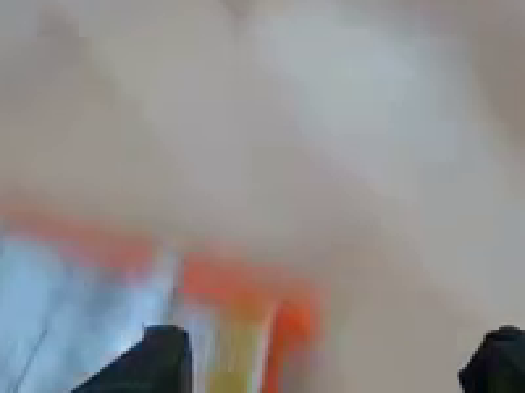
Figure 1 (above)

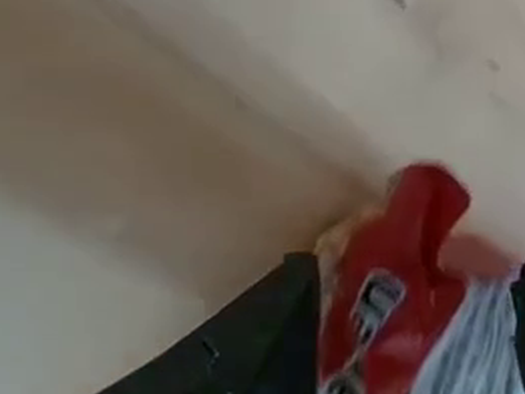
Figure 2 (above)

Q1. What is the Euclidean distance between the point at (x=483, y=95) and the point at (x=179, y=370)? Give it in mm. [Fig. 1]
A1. Around 190 millimeters.

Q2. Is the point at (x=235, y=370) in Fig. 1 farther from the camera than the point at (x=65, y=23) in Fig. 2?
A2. Yes.

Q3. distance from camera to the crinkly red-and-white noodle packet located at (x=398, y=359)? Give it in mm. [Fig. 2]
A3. Around 107 millimeters.

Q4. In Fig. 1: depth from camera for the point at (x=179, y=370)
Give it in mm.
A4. Around 92 millimeters.

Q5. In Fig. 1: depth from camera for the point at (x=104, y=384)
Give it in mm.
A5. Around 85 millimeters.

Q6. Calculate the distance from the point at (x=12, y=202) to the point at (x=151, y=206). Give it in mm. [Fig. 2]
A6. Around 18 millimeters.

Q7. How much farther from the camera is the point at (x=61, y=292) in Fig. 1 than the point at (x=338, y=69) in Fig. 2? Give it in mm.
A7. 144 millimeters.

